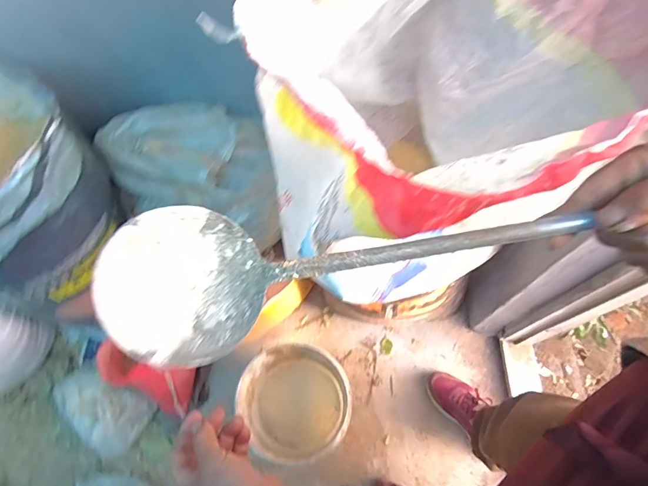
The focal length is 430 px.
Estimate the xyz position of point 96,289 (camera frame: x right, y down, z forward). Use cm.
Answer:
(-14.1, 2.9, 26.8)

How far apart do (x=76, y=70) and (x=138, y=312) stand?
27.55 inches

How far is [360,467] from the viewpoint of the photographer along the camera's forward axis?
1196mm

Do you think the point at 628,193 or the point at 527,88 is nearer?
the point at 628,193

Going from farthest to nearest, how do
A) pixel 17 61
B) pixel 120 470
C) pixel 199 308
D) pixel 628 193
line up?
pixel 120 470, pixel 17 61, pixel 199 308, pixel 628 193

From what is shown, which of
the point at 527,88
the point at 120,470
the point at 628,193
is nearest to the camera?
the point at 628,193

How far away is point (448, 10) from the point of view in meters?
0.49

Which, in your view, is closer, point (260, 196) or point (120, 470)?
point (260, 196)

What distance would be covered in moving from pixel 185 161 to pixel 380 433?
86.8 cm

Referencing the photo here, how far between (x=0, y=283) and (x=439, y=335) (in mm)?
1051

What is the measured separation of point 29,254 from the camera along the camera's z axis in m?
0.71

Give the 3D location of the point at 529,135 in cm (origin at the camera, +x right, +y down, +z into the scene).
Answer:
(27.8, -14.6, 58.5)

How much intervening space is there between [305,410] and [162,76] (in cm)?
90.3

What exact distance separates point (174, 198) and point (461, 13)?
569 millimetres

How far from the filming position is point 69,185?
2.318 feet

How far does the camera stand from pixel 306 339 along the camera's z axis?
1.27 m

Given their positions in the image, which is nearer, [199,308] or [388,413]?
[199,308]

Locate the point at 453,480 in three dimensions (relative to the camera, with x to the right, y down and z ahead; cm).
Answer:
(33.3, 61.0, 111.4)

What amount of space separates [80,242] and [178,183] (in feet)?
0.69

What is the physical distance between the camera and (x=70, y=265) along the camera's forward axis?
0.80 metres

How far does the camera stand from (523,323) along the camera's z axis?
1.13 metres

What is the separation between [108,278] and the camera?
0.901 feet

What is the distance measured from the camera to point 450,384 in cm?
114.4
